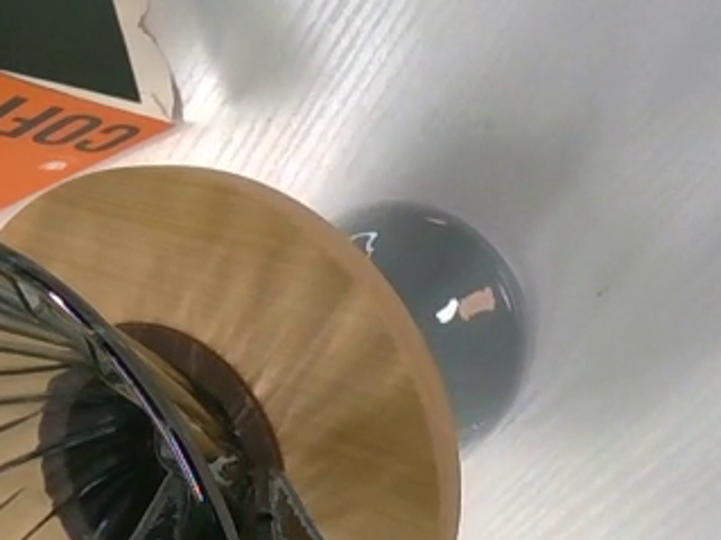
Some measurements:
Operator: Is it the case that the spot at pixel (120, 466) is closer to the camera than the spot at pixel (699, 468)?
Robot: yes
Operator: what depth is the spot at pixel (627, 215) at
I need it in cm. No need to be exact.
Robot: 27
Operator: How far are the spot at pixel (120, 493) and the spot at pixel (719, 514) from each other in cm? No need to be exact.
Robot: 18
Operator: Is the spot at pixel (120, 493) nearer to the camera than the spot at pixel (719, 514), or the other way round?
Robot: spot at pixel (120, 493)
